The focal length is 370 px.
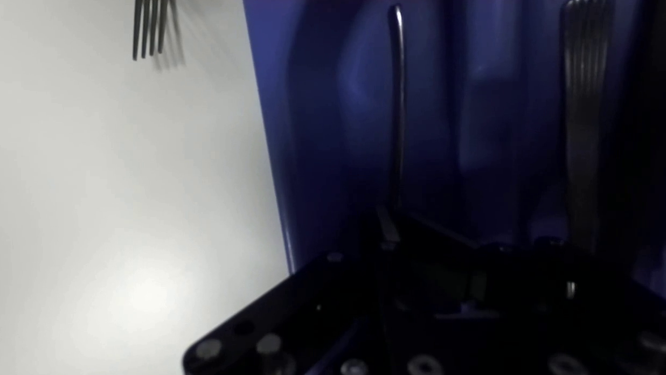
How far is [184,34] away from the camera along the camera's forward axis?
0.177 meters

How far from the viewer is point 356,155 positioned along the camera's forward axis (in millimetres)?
168

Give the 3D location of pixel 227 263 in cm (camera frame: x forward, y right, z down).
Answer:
(21.4, -6.1, 4.4)

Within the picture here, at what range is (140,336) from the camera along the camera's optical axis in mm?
266

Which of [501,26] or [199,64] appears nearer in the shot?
[501,26]

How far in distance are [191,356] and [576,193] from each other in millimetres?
148

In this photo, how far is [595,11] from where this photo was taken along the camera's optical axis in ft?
0.408

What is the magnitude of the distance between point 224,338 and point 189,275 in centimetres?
15.4

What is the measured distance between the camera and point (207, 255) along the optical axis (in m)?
0.217

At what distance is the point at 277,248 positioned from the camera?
0.652ft

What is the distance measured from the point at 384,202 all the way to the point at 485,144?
50 millimetres

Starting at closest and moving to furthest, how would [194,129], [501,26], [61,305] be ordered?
[501,26], [194,129], [61,305]

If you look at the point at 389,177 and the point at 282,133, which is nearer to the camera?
the point at 282,133

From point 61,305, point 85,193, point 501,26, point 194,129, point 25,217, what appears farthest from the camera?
point 61,305

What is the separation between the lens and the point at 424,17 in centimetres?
14.5

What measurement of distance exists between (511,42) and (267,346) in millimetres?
129

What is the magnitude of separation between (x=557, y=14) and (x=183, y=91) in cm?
16.5

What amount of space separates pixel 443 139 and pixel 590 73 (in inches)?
2.16

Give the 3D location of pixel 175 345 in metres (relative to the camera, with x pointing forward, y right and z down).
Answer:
(0.255, -0.110, 0.111)

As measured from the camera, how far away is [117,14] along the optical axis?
0.186 m

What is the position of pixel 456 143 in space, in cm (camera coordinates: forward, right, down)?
(15.9, 5.3, -1.9)

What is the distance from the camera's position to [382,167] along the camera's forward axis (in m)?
0.169

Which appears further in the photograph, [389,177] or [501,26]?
[389,177]
